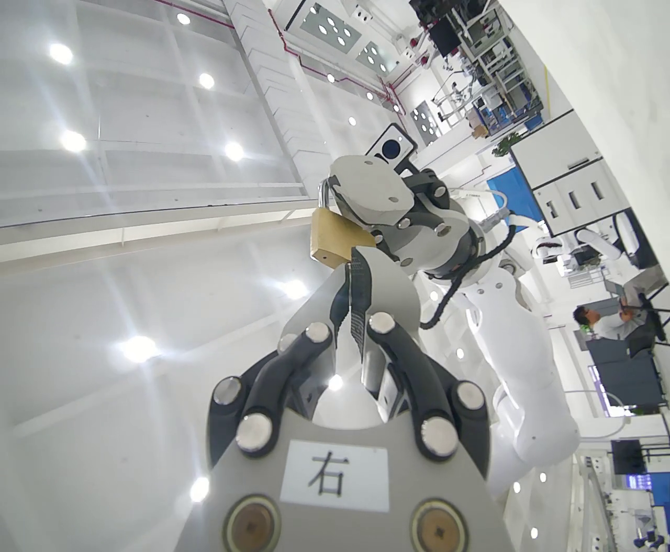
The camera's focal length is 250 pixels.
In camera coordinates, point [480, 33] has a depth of 12.2 ft.
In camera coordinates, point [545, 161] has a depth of 5.5 ft.
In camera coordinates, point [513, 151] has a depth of 5.7 ft.
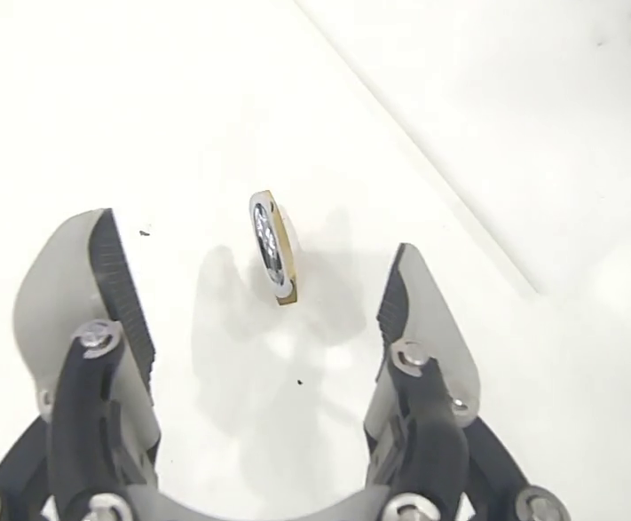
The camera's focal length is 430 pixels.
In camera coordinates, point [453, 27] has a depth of 0.6 ft.
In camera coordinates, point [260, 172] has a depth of 0.6 ft.
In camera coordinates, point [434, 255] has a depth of 0.6 ft.
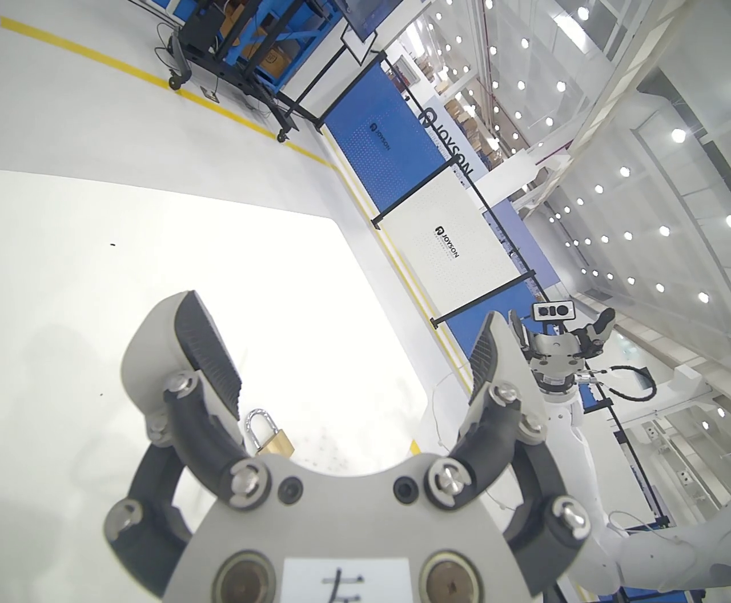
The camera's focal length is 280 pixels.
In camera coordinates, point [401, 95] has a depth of 9.3 ft.
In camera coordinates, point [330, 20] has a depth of 7.5 ft.
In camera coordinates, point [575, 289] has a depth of 22.6 ft.
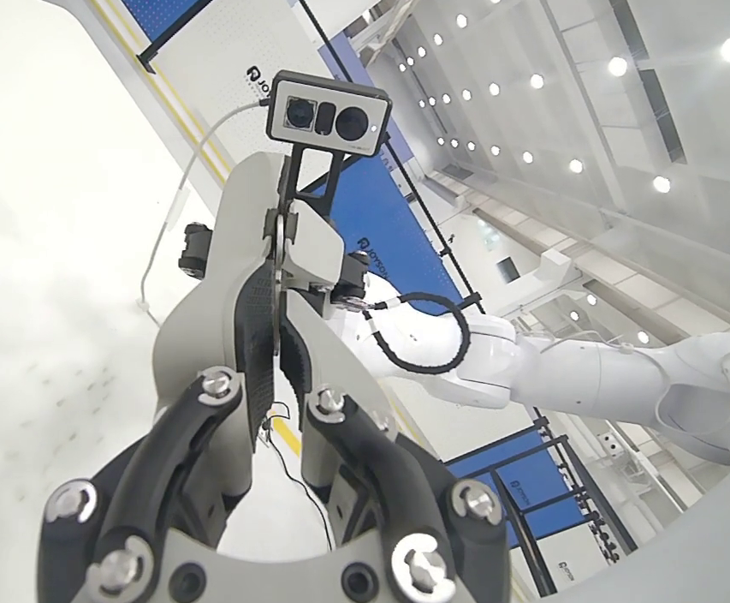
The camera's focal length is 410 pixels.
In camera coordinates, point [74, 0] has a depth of 6.9 ft.
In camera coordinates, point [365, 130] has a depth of 0.8 ft.
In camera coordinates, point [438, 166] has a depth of 31.8 ft.
